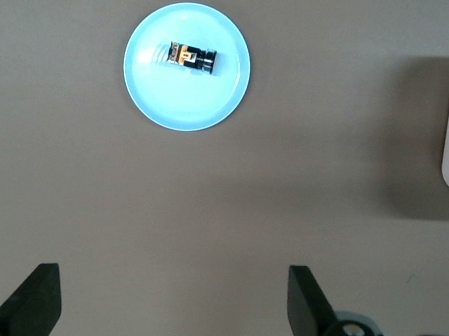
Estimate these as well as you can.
**Tell me the distance between the camera and the blue plate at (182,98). (in centimeters) No need to be exact.**
59

**Is the gripper pointing at the blue plate tightly enough, meaning within 4.2 cm?**
no

